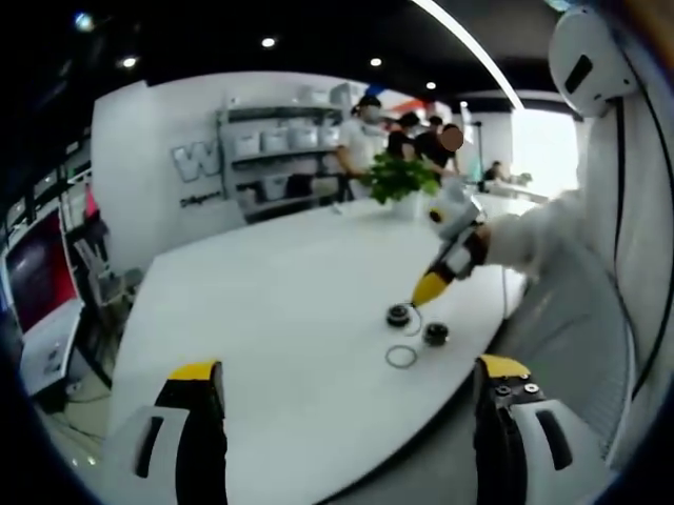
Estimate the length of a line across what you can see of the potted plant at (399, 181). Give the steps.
Real size ≈ 26.0 cm
Edge pixels: (375, 163), (421, 198)
Apparent size = √((421 - 375)² + (198 - 163)²) = 58 px
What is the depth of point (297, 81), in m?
2.328
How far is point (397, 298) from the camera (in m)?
0.433
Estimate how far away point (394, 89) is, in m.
3.128
